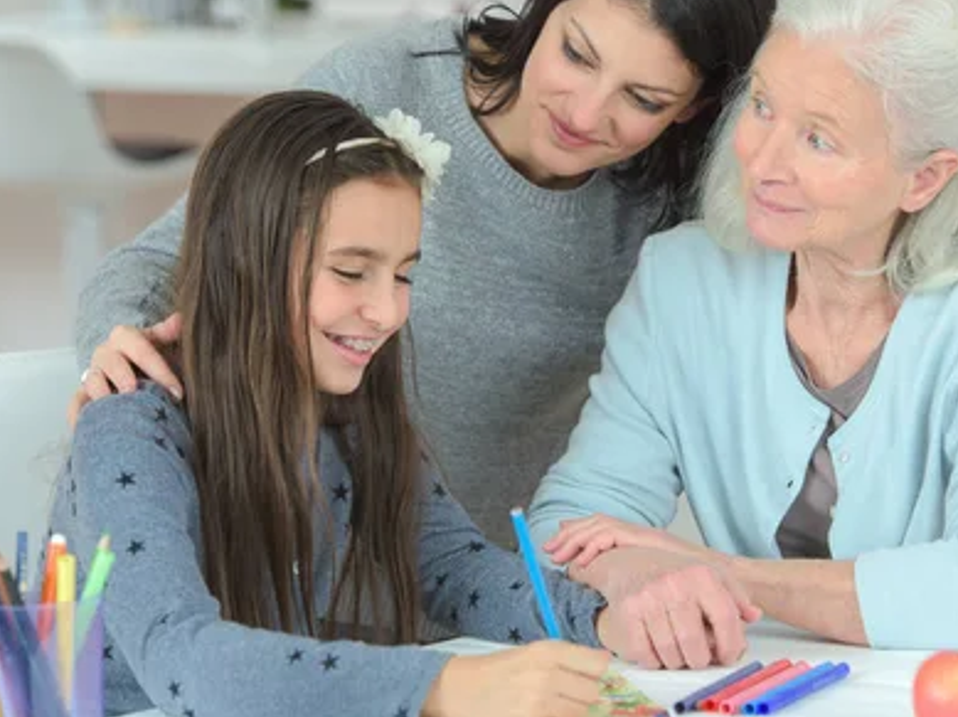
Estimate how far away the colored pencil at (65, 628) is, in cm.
239.9
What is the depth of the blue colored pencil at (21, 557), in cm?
251.5
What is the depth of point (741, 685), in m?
2.65
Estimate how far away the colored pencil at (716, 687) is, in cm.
263.7
